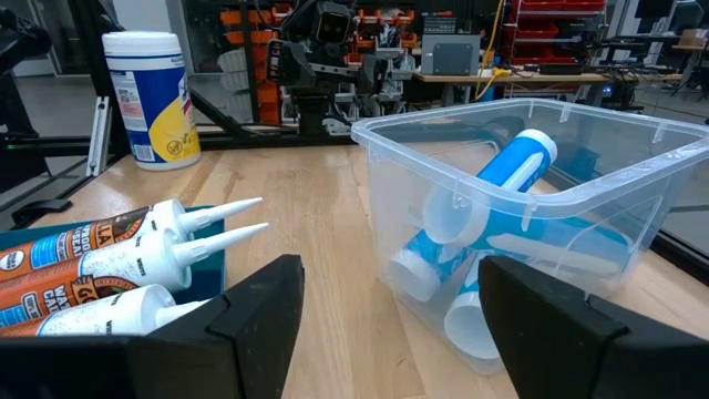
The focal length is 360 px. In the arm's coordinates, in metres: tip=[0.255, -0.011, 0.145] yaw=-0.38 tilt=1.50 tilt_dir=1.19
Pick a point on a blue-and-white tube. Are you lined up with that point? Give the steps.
Blue-and-white tube: at (432, 256)
Spot straight below the gripper: below the image
Offset right in the image ≈ 0.045 m
Offset up in the image ≈ 0.136 m
Image right, in the arm's axes = (cos(yaw), sin(yaw)) = (cos(-0.38), sin(-0.38)) = (0.929, -0.371)
Image up, in the arm's axes = (-sin(yaw), cos(yaw)) = (0.371, 0.929)
Move = offset right × image right + offset up × image up = 0.045 × (0.929, -0.371) + 0.136 × (0.371, 0.929) = (0.092, 0.110) m
Goal = tip + move = (0.255, -0.011) + (0.092, 0.110) = (0.347, 0.099) m
Length of the move = √(0.092² + 0.110²) = 0.143 m
Lined up (within 0.02 m)? 0.143 ≥ 0.02, so no
